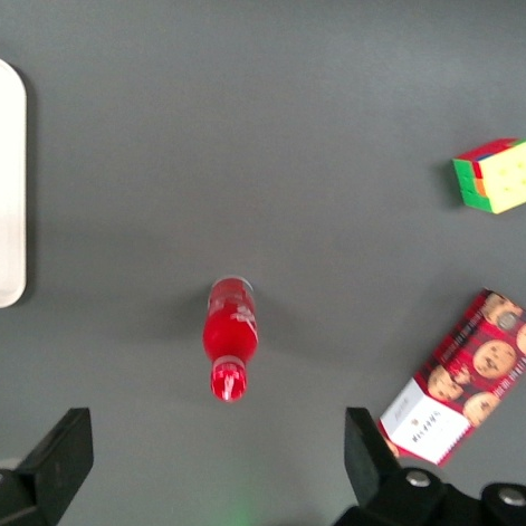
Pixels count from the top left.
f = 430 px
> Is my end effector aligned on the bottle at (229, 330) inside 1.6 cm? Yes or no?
no
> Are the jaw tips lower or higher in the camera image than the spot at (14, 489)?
higher
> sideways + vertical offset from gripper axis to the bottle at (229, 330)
left by 0.2 cm / down by 3.2 cm
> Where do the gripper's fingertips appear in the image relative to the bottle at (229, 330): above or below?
below
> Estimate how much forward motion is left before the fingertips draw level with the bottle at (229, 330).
approximately 23.0 cm
